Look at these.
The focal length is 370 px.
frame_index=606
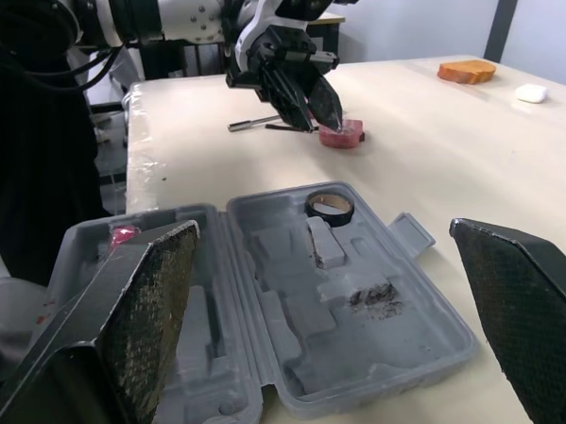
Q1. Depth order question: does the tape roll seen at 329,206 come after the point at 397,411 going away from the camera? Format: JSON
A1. {"result": true}

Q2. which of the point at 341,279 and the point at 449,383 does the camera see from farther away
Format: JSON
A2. {"result": "point at 341,279"}

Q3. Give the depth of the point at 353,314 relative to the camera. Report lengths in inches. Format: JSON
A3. {"result_in": 9.4}

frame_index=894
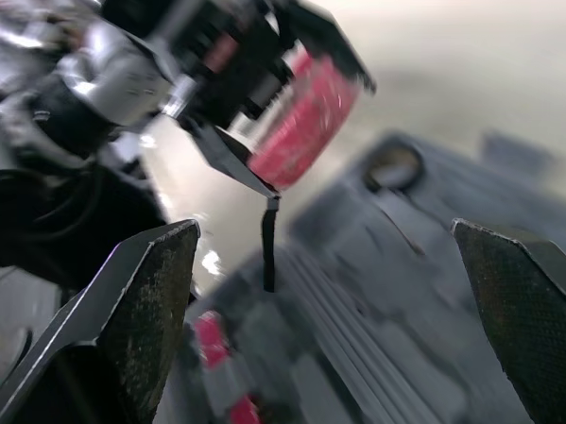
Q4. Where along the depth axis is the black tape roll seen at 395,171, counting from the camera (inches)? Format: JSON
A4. {"result_in": 10.1}

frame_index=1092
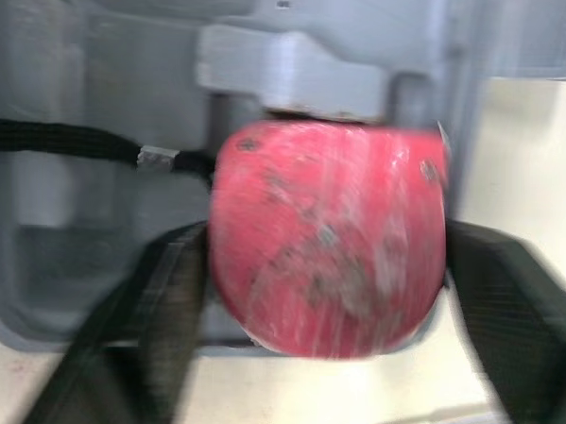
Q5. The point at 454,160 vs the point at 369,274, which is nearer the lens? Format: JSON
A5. {"result": "point at 369,274"}

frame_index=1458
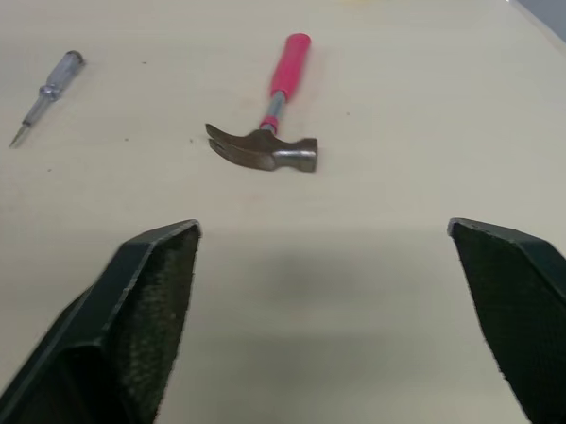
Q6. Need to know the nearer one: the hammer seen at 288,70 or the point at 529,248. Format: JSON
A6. {"result": "point at 529,248"}

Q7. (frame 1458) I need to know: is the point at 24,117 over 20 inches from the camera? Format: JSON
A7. {"result": false}

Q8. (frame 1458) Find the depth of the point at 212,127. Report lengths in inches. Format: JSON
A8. {"result_in": 9.4}

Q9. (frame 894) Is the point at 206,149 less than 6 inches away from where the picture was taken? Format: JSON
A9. {"result": false}

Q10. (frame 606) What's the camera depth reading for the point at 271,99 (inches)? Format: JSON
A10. {"result_in": 12.0}

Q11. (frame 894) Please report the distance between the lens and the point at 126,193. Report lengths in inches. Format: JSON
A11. {"result_in": 31.3}

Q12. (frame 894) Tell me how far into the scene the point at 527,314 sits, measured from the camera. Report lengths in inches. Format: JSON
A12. {"result_in": 2.7}

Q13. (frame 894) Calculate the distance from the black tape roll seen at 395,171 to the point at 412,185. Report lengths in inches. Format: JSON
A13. {"result_in": 0.7}

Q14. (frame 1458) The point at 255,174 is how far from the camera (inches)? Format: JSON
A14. {"result_in": 8.7}

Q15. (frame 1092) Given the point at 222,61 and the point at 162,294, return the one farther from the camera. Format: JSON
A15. {"result": "point at 222,61"}

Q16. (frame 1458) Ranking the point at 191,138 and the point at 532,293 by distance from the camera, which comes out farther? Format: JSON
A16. {"result": "point at 191,138"}

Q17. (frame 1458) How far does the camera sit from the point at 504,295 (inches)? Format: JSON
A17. {"result_in": 3.0}

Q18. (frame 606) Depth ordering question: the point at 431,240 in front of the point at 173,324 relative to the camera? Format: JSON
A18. {"result": false}

